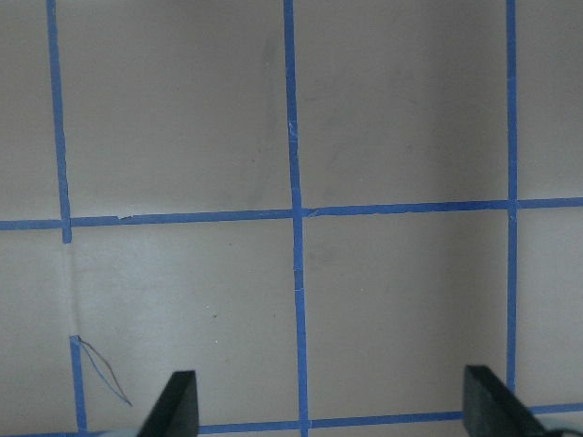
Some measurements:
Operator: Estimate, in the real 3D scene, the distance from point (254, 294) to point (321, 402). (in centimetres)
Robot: Roughly 14.6 cm
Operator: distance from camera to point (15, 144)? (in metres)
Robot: Roughly 0.461 m
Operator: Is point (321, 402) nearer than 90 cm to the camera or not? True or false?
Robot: True
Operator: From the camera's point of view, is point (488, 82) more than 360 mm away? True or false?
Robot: True
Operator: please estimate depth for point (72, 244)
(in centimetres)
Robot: Roughly 47.1 cm
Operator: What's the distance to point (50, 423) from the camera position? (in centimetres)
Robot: Roughly 48.7 cm
